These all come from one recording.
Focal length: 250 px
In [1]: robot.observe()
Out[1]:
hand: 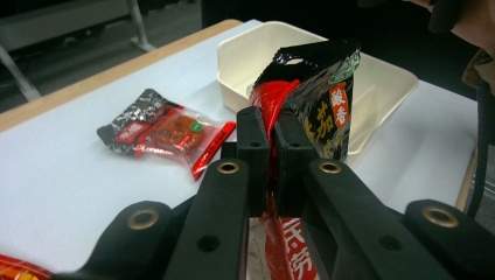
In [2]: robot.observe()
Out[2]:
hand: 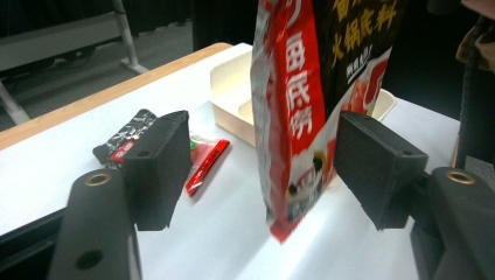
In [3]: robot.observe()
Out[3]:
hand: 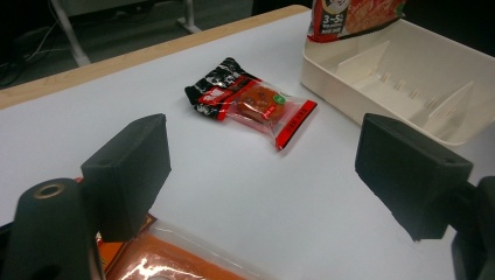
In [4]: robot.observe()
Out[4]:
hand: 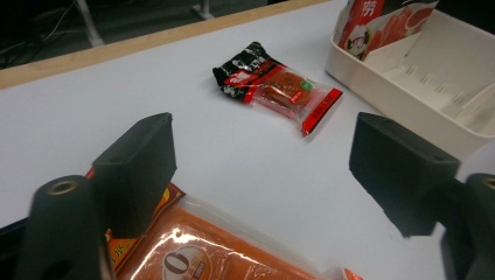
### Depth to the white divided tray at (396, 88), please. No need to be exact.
30 cm

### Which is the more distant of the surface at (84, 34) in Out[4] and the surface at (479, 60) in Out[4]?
The surface at (84, 34) in Out[4]

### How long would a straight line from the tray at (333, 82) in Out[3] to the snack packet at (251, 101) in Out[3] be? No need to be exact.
11 cm

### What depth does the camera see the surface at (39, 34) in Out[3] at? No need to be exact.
166 cm

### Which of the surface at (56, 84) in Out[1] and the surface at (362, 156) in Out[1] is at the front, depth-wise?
The surface at (362, 156) in Out[1]

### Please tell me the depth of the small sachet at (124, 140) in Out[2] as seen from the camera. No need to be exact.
36 cm

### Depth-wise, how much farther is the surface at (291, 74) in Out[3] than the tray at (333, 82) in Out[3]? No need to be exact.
8 cm

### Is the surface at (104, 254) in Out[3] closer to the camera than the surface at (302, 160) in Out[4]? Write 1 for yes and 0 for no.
1

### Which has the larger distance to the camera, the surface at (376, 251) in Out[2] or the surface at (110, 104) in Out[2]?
The surface at (110, 104) in Out[2]

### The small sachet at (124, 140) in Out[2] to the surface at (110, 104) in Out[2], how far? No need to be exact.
12 cm

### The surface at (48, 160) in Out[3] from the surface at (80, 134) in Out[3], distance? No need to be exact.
4 cm

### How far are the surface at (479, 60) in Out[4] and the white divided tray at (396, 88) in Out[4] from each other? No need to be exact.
14 cm

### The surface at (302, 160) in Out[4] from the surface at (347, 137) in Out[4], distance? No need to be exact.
7 cm

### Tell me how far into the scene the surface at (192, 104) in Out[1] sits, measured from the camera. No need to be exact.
40 cm

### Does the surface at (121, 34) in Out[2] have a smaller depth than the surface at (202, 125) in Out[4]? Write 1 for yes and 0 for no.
0

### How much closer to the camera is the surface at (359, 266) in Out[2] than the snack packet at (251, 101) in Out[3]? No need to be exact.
7 cm

